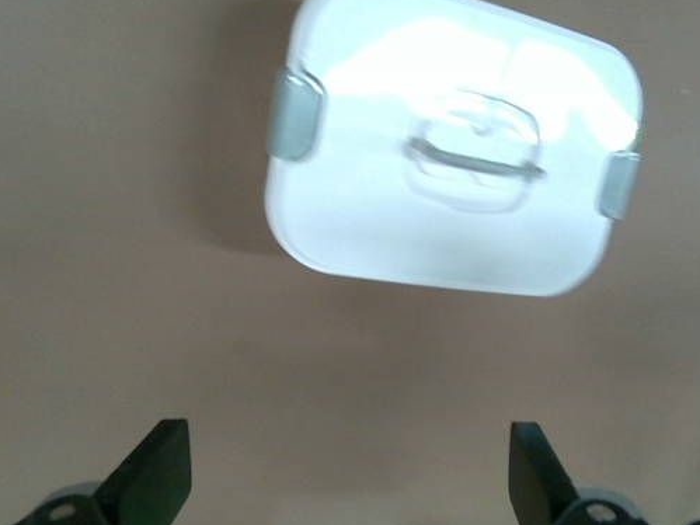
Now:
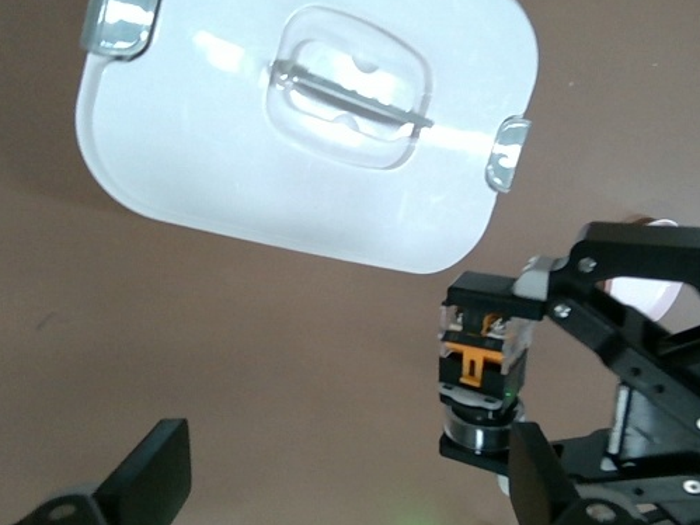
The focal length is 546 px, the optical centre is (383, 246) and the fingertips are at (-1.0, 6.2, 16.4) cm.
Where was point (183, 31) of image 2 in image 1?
[338, 130]
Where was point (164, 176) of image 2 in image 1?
[333, 241]
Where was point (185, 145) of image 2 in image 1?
[346, 215]
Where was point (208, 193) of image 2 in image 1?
[366, 249]
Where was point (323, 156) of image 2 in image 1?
[454, 209]
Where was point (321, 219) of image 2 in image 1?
[456, 260]
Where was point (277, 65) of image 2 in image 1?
[410, 142]
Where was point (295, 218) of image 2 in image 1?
[435, 261]
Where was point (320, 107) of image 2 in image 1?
[447, 170]
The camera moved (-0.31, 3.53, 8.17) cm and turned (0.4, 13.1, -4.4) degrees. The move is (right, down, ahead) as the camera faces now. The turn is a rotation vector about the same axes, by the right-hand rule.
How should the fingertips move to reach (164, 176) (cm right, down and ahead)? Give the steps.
In image 1: (333, 241)
Lens distortion: small
Corrected for the turn = (333, 241) rotated by (-0.4, -13.1, 4.4) degrees = (203, 236)
Shift in y = 236 − 176 = 60 px
Pixels from centre = 236 − 246 = -10 px
Depth = (focal length × move down − pixels from centre × move ahead) / shift = (546 × 3.53 − (-10) × 8.17) / 60 = (1927.38 − (-81.7)) / 60 = 2009.08 / 60 = 33.5 cm
Right of the camera = (x − centre x) × depth / focal length = (164 − 383) × 33.5 / 546 = -13.4 cm
Down from the camera = (y − centre y) × depth / focal length = (176 − 246) × 33.5 / 546 = -4.3 cm
Offset = (right, down, depth) − fingertips = (-13.4, -4.3, 33.5) − (-1.0, 6.2, 16.4) = (-12.4, -10.5, 17.1) cm
Would closing now pinch that exact spot? no
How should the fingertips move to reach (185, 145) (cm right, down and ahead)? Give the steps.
In image 1: (346, 215)
Lens distortion: small
Corrected for the turn = (346, 215) rotated by (-0.4, -13.1, 4.4) degrees = (219, 210)
Shift in y = 210 − 145 = 65 px
Pixels from centre = 210 − 246 = -36 px
Depth = (focal length × move down − pixels from centre × move ahead) / shift = (546 × 3.53 − (-36) × 8.17) / 65 = (1927.38 − (-294.12)) / 65 = 2221.5 / 65 = 34.2 cm
Right of the camera = (x − centre x) × depth / focal length = (185 − 383) × 34.2 / 546 = -12.4 cm
Down from the camera = (y − centre y) × depth / focal length = (145 − 246) × 34.2 / 546 = -6.3 cm
Offset = (right, down, depth) − fingertips = (-12.4, -6.3, 34.2) − (-1.0, 6.2, 16.4) = (-11.4, -12.5, 17.8) cm
Would closing now pinch that exact spot? no
